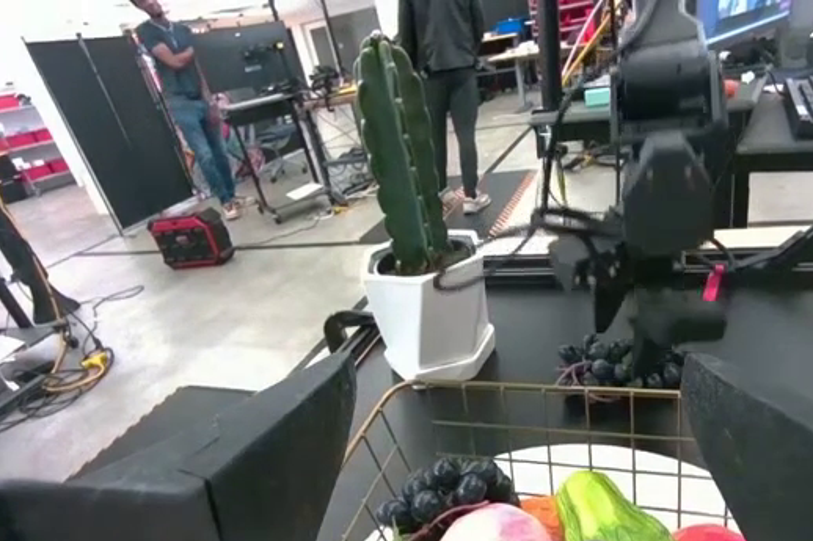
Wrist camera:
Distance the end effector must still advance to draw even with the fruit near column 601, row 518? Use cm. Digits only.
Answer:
12.5
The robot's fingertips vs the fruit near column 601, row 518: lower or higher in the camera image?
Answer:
higher
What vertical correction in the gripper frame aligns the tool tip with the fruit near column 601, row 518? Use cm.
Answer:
down by 16.2
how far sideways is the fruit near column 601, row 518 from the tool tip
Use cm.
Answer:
right by 6.0
